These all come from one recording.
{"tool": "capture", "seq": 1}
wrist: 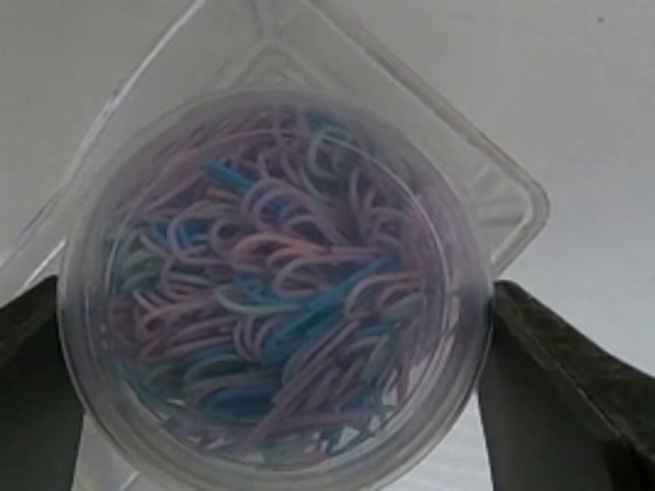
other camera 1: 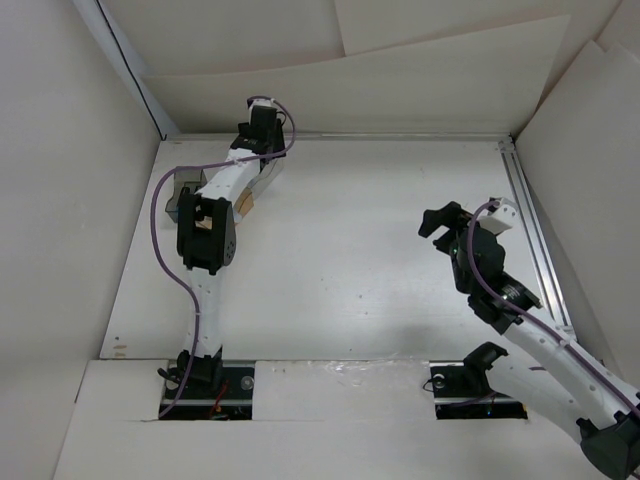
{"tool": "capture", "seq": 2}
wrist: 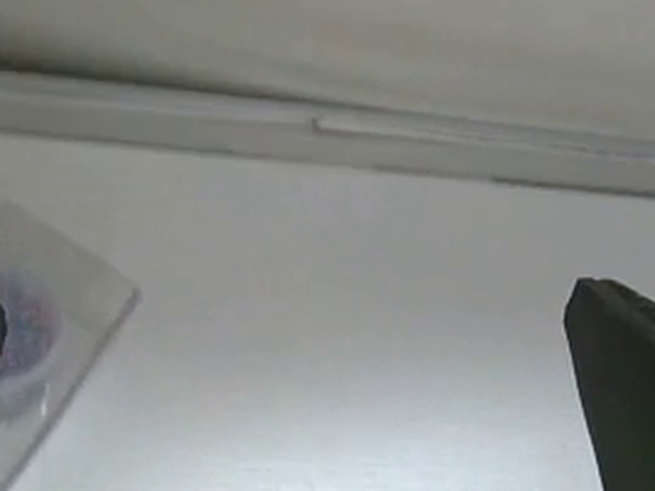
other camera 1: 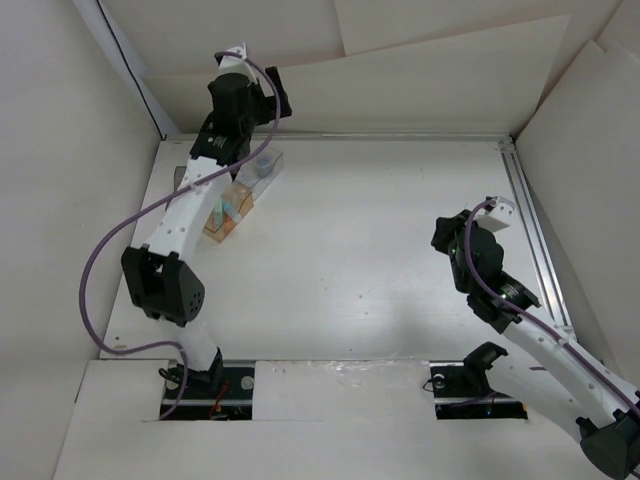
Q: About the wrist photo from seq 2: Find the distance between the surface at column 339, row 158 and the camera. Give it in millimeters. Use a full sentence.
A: The camera is separated from the surface at column 339, row 158 by 585 millimeters.
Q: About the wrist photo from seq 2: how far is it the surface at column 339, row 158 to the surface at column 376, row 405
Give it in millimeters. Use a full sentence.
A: As the crow flies, the surface at column 339, row 158 to the surface at column 376, row 405 is 154 millimeters.
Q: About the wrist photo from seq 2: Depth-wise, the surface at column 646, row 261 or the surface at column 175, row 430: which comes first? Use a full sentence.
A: Of the surface at column 646, row 261 and the surface at column 175, row 430, the one in front from the camera's view is the surface at column 175, row 430.
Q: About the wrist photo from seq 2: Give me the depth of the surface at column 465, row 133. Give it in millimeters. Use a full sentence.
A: The camera is separated from the surface at column 465, row 133 by 620 millimeters.
